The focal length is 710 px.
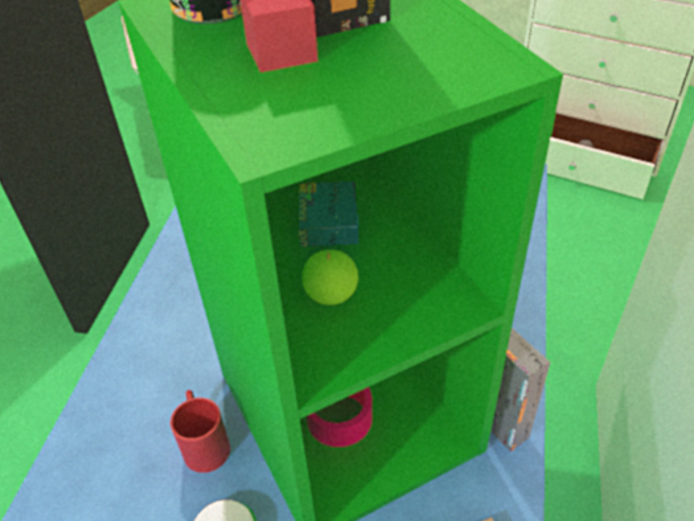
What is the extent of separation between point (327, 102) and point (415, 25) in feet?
0.462

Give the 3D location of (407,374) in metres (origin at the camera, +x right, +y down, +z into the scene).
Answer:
(0.092, 0.173, 1.078)

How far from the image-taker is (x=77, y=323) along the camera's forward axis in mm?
2109

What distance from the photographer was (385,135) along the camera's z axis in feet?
1.715

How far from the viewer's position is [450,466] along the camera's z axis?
0.970m

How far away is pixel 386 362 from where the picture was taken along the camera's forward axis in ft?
2.417

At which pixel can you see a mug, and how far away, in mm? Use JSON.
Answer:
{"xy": [197, 425], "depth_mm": 1019}

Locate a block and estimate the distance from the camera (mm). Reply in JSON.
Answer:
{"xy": [279, 25], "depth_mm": 565}

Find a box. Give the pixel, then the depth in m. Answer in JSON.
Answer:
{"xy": [328, 214], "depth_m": 0.857}

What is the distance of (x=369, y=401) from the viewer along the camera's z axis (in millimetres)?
991

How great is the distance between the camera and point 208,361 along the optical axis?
1.129 metres

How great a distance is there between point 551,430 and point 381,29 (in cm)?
147.3

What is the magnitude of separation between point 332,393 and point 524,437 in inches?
15.78

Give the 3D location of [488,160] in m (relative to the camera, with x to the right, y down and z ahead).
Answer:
(0.138, -0.097, 0.692)

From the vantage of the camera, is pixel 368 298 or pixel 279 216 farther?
pixel 279 216

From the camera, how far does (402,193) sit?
2.969ft

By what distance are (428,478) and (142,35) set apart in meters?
0.657

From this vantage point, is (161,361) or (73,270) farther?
(73,270)

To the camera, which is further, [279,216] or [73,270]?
[73,270]

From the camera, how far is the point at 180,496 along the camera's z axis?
972mm
